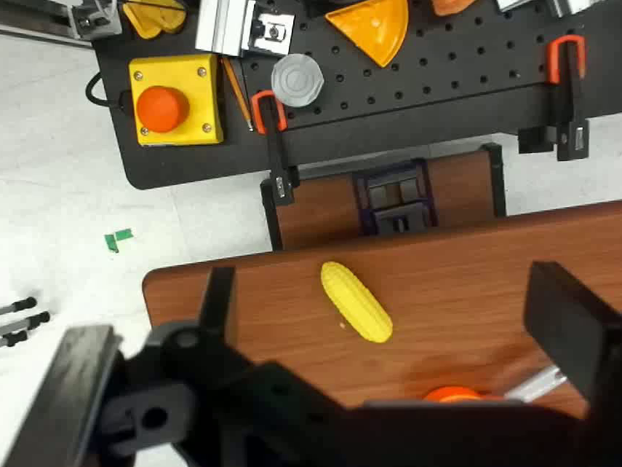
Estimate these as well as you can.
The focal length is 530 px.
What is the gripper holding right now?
Nothing, it looks empty

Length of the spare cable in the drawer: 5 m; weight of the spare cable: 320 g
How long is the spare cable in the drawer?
The spare cable in the drawer is 5 m long.

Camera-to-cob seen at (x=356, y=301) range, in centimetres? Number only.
48.8

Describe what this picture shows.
A gripper is above a brown wooden surface with a yellow corn cob on it, next to a black perforated table holding a yellow box with a red button and other items.

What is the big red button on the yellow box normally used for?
Stopping a machine in an emergency

